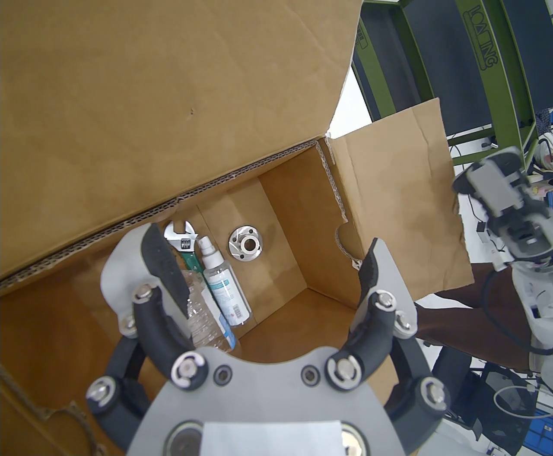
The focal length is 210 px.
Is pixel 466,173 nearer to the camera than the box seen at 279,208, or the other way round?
Should be pixel 466,173.

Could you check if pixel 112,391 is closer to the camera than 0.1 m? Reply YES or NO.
YES

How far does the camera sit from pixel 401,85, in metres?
The depth is 0.83 m.

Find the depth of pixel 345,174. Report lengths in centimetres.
Roughly 21 cm.

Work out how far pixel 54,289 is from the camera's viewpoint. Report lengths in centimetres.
Estimated at 20 cm.

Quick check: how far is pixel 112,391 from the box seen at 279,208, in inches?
My estimate is 11 in.

